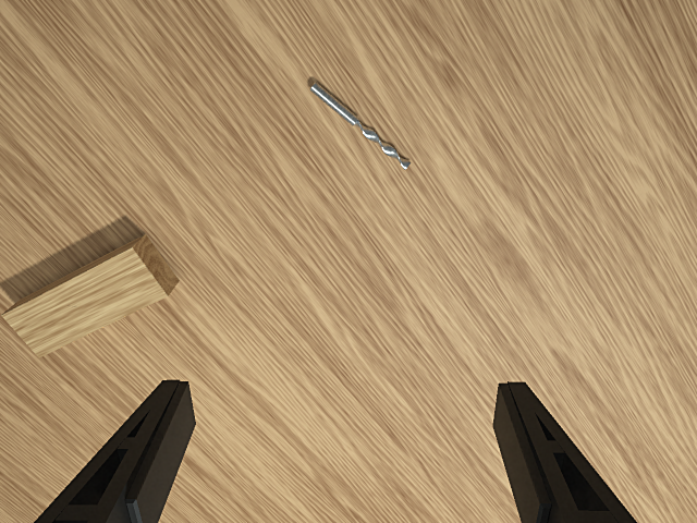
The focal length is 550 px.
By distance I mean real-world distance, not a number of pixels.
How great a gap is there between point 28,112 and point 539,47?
0.297m

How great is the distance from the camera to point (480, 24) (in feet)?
0.963

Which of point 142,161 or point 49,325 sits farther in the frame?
point 49,325

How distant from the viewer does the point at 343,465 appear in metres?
0.434

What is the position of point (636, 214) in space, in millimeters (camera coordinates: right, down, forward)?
(174, -29, 333)

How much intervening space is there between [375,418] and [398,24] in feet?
0.890

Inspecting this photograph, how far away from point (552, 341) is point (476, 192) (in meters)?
0.121

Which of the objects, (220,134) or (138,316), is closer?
(220,134)

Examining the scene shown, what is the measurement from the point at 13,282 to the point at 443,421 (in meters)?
0.321

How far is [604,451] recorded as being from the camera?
41.2 centimetres

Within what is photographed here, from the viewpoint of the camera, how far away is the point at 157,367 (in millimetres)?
404

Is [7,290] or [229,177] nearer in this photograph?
[229,177]

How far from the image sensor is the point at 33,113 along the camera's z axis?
0.329 m

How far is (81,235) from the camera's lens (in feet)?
1.188

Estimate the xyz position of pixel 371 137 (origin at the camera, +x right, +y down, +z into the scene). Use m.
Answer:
(0.014, -0.072, 0.319)

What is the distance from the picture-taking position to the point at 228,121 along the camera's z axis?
324mm

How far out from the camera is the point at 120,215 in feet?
1.161
